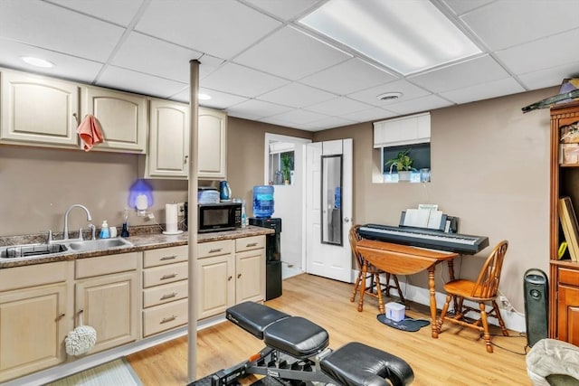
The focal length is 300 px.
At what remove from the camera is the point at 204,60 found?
2.18 m

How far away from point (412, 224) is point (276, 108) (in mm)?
2123

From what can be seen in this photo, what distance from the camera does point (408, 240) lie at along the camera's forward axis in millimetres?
3270

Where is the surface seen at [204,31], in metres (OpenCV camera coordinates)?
(-0.50, -0.96, 1.78)

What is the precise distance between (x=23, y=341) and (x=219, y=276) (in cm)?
152

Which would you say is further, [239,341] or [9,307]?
[239,341]

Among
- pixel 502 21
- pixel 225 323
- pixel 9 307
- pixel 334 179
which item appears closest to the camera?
pixel 502 21

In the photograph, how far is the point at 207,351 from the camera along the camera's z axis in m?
2.59

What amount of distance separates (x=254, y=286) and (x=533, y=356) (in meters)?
2.48

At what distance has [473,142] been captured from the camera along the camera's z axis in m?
3.23

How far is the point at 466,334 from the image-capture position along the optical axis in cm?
289

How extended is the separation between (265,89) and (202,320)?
234 cm

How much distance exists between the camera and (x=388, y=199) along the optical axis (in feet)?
13.1

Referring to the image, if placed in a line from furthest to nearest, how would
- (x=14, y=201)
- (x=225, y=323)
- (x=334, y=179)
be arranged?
(x=334, y=179) > (x=225, y=323) > (x=14, y=201)

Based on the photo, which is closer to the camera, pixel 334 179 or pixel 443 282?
pixel 443 282

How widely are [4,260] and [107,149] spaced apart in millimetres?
1131

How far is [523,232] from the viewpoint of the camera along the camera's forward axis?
2.91m

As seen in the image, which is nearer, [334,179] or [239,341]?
[239,341]

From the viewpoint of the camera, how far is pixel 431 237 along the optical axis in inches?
124

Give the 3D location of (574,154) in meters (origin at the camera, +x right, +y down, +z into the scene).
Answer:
(2.21, -0.30, 2.33)

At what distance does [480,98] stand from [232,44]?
260 centimetres

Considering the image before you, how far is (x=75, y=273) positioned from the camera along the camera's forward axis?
88.6 inches

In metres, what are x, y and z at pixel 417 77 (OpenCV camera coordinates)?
(1.06, -0.96, 2.49)
